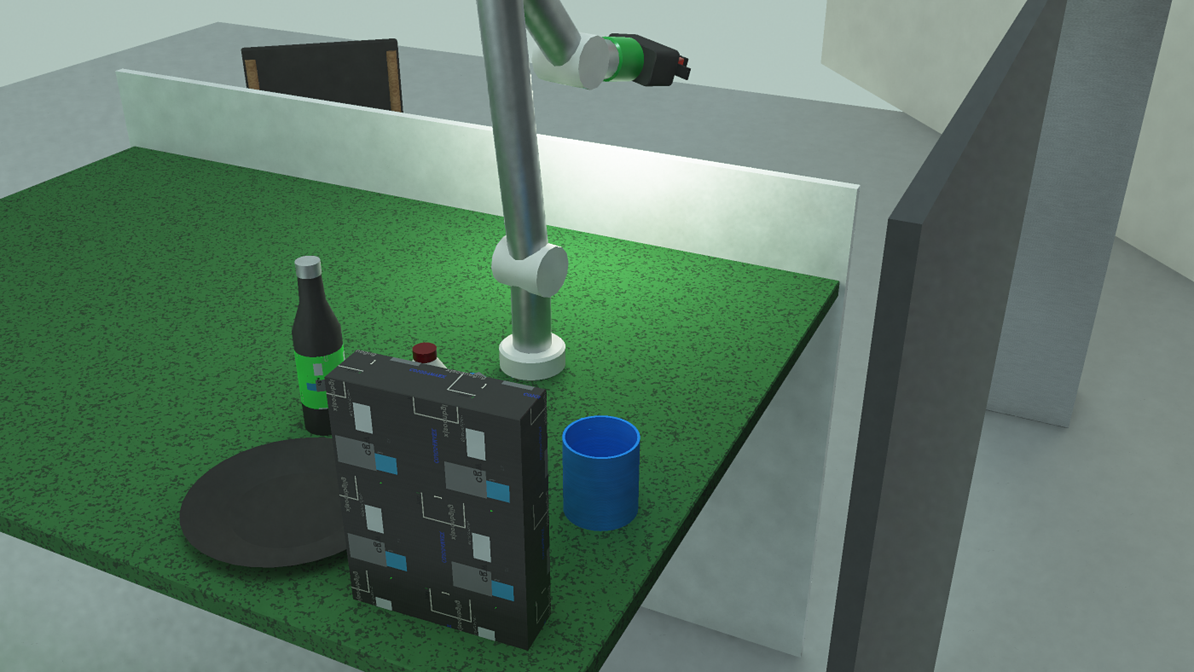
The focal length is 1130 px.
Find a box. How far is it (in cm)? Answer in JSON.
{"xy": [443, 494], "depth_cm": 104.9}
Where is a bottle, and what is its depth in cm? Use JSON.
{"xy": [315, 344], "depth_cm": 137.2}
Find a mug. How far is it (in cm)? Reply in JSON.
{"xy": [600, 479], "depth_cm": 123.3}
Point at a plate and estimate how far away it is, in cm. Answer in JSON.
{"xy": [268, 506], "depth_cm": 129.9}
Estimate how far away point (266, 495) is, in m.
1.316
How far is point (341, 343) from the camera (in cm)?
140.2
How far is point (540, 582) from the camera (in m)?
1.099
